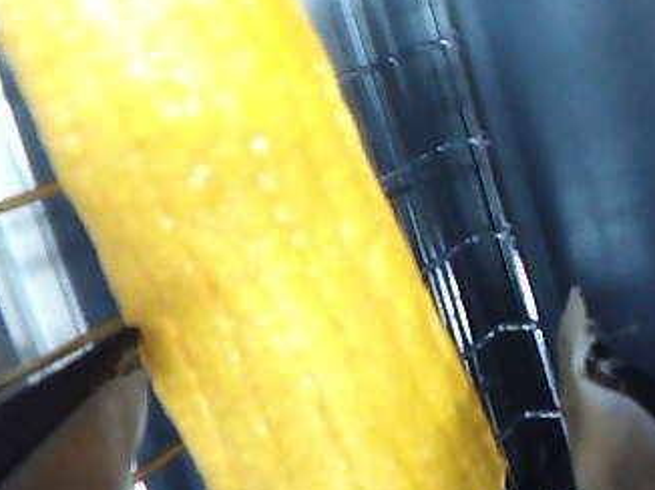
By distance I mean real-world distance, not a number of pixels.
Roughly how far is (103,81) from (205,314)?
0.113 feet

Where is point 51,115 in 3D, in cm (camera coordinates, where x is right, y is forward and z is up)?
(-3.8, 12.5, 1.8)

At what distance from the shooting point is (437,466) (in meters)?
0.129

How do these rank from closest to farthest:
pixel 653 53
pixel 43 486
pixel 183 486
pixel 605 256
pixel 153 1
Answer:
pixel 43 486 → pixel 153 1 → pixel 183 486 → pixel 653 53 → pixel 605 256

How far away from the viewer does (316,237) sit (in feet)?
0.407

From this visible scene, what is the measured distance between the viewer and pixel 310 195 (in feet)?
0.405

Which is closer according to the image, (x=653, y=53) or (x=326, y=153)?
(x=326, y=153)

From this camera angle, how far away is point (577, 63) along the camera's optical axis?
228 millimetres

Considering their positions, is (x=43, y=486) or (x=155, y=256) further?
(x=155, y=256)

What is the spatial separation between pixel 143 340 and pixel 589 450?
0.063 m

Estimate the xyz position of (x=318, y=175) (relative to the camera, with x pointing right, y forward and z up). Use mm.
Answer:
(-1, 124, 10)

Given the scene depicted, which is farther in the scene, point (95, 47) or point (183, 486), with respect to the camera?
point (183, 486)

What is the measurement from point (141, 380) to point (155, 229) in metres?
0.021

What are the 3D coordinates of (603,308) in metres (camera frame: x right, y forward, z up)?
(0.076, 0.248, -0.017)

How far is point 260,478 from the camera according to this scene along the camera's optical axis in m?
0.131

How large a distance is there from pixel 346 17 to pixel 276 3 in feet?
0.400

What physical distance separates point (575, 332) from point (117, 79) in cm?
7.2

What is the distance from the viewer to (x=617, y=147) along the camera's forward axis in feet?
0.756

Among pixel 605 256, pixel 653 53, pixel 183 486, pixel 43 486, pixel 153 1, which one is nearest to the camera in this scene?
pixel 43 486

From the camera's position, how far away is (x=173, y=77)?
0.388 feet

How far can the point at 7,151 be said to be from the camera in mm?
172

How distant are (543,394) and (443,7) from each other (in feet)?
0.372

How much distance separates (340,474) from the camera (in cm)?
12.8
